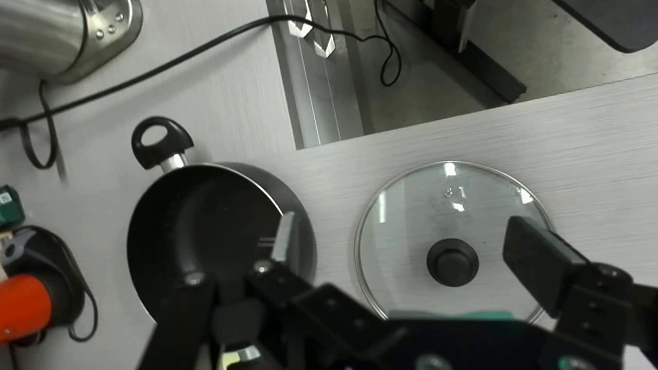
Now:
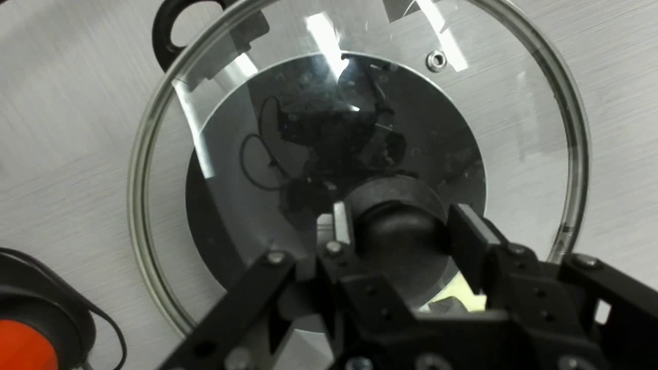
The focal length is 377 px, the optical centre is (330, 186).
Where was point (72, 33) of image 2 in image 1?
[124, 120]
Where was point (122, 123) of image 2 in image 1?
[134, 176]
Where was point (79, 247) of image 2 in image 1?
[91, 245]
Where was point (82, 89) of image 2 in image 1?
[120, 152]
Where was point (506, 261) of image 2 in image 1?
on the gripper
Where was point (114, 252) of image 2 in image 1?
[109, 255]
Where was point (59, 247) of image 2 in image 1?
[81, 242]
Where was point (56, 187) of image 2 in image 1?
[91, 205]
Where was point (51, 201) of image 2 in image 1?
[86, 212]
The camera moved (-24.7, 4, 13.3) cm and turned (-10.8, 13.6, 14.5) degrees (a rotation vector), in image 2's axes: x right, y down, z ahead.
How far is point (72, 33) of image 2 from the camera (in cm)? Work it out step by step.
Match in image 1: (124, 120)
Lens distortion: small
Corrected for the turn = (124, 120) rotated by (10.8, -13.6, -14.5) degrees = (-49, 105)
Shift in x = -49 - 72 = -121 px
Pixels from centre = -49 - 330 = -379 px
Depth = (focal length × move right - pixels from centre × move ahead) / shift = (377 × (-24.7) - (-379) × 13.3) / (-121) = (-9311.9 - (-5040.7)) / (-121) = -4271.2 / (-121) = 35.3 cm
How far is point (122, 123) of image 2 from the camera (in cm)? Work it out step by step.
Match in image 1: (134, 176)
Lens distortion: small
Corrected for the turn = (134, 176) rotated by (10.8, -13.6, -14.5) degrees = (-6, 168)
Shift in x = -6 - 122 = -128 px
Pixels from centre = -6 - 330 = -336 px
Depth = (focal length × move right - pixels from centre × move ahead) / shift = (377 × (-24.7) - (-336) × 13.3) / (-128) = (-9311.9 - (-4468.8)) / (-128) = -4843.1 / (-128) = 37.8 cm
